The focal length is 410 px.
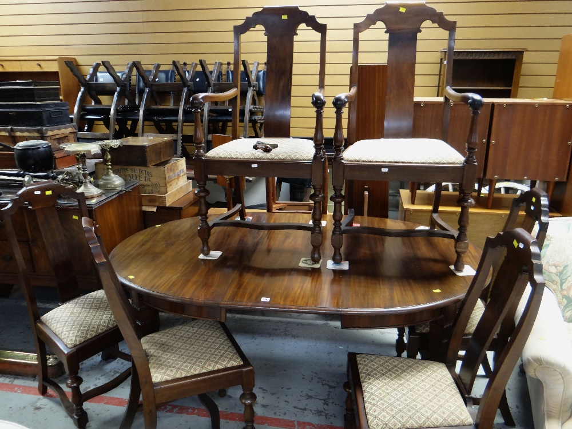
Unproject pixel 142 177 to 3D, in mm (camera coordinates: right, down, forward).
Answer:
(-1000, -257, 2887)

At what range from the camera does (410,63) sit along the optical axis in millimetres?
2186

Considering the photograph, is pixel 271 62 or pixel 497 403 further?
pixel 271 62

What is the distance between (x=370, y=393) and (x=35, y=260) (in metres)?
2.09

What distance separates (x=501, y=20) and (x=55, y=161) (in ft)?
14.5

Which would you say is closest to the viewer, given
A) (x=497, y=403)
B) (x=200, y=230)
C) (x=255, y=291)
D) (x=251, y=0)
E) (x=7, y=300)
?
(x=497, y=403)

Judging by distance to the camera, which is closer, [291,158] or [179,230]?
[291,158]

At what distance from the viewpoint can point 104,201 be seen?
2.37 m

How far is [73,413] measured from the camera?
170cm

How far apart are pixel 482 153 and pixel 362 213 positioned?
869 mm

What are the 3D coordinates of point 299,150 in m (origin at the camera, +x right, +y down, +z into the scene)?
(0.06, -0.27, 1.71)

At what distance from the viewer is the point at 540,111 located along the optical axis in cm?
260

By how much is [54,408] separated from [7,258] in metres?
1.06

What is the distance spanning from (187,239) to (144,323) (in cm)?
42

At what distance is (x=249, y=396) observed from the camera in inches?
55.7

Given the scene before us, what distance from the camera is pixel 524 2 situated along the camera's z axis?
4219 millimetres

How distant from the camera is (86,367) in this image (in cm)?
205

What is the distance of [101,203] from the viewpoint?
2326mm

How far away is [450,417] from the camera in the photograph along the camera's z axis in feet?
3.85

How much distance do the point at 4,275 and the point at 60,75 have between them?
3532mm

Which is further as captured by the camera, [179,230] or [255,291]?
[179,230]

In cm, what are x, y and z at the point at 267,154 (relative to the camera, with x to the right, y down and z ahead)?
(-7, -24, 168)

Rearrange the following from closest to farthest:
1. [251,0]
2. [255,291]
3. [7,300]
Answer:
[255,291] → [7,300] → [251,0]
